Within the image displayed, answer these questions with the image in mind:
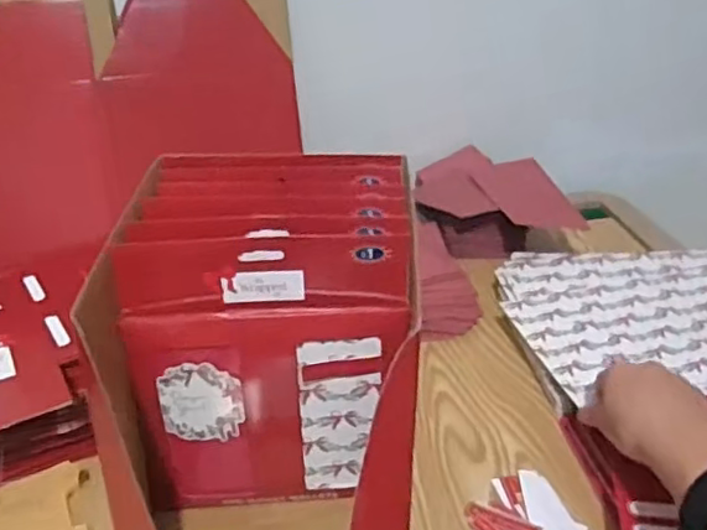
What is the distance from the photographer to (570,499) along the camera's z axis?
1.912 feet

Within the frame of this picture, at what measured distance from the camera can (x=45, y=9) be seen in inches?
29.41

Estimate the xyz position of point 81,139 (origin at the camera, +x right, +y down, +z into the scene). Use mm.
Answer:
(-302, -139, 793)

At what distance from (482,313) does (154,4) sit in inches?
19.16

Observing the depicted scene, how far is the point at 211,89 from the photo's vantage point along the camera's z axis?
0.822 meters

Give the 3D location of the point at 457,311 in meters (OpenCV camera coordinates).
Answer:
(0.106, 0.048, 0.759)

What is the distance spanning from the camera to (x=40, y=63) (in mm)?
759

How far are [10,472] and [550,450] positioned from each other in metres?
0.445

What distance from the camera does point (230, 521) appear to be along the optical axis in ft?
1.810

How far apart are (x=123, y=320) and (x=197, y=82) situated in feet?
1.406

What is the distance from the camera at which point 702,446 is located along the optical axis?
0.441 metres

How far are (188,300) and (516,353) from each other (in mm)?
374

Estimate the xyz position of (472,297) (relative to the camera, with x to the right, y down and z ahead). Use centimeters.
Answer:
(12.2, 3.4, 76.8)

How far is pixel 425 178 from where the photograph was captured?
97.1 cm

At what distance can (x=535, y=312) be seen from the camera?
0.713 m

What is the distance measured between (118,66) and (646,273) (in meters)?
0.601

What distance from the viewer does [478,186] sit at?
90.2cm
